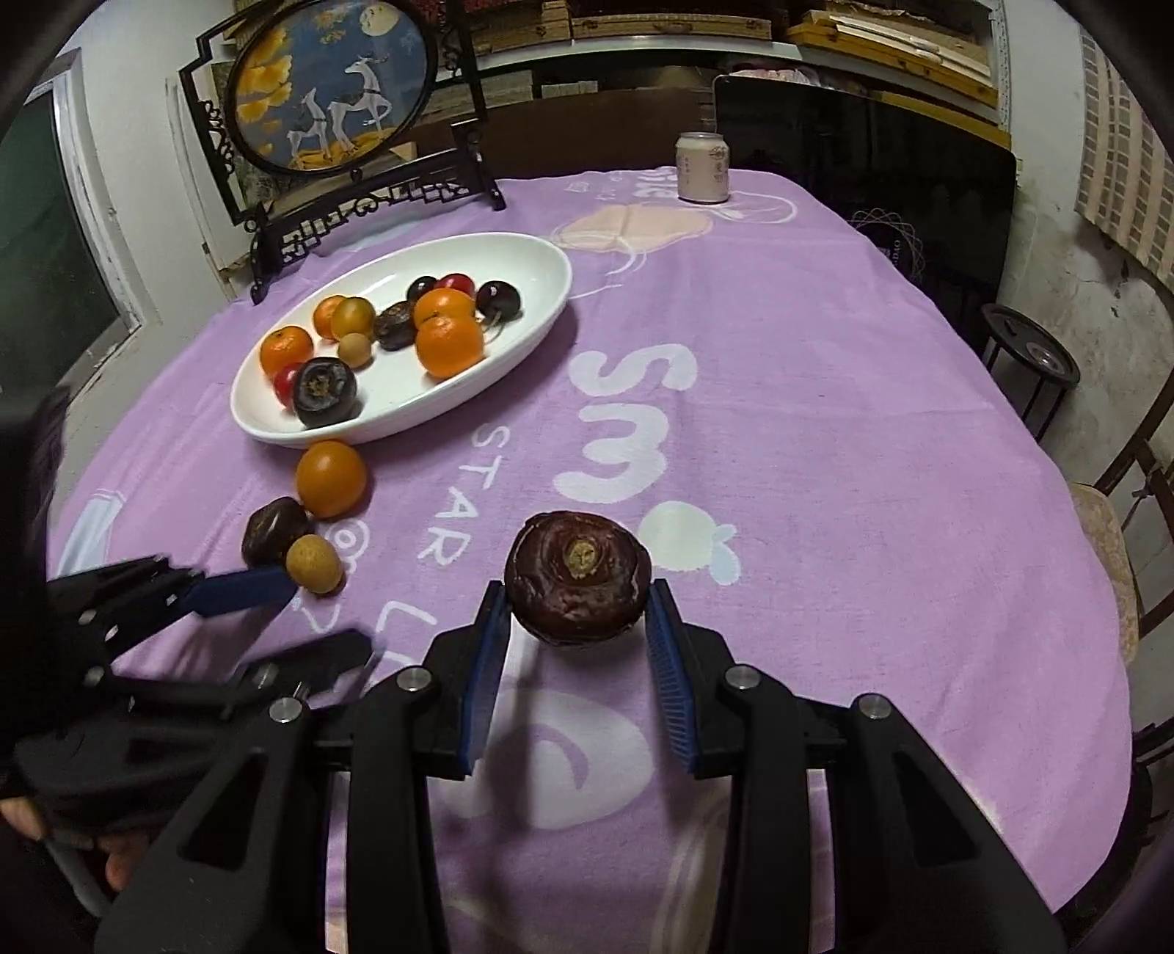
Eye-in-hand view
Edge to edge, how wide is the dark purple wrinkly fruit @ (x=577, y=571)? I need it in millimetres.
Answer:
It's about 38 millimetres across.
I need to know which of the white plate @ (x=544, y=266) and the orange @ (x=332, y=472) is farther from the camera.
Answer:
My answer is the white plate.
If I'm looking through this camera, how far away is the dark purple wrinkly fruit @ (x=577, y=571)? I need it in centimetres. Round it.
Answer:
I'd say 11 centimetres.
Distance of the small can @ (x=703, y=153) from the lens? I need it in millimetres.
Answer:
Estimated at 408 millimetres.
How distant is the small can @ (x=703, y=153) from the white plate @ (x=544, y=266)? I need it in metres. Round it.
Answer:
Close to 0.30 metres.
